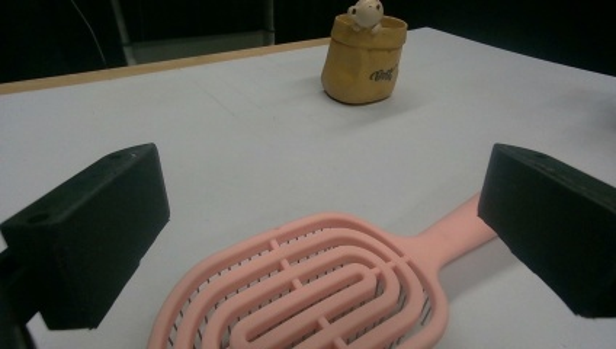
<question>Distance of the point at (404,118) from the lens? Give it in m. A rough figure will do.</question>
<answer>Approximately 0.33 m.</answer>
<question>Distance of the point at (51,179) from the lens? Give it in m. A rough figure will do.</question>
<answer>Approximately 0.21 m.</answer>
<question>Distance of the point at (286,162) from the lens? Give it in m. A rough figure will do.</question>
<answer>Approximately 0.25 m.</answer>
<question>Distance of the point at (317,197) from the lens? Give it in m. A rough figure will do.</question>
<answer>Approximately 0.22 m.</answer>
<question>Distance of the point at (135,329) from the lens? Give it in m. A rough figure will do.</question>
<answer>Approximately 0.14 m.</answer>
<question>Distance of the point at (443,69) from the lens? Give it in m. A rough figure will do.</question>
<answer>Approximately 0.47 m.</answer>
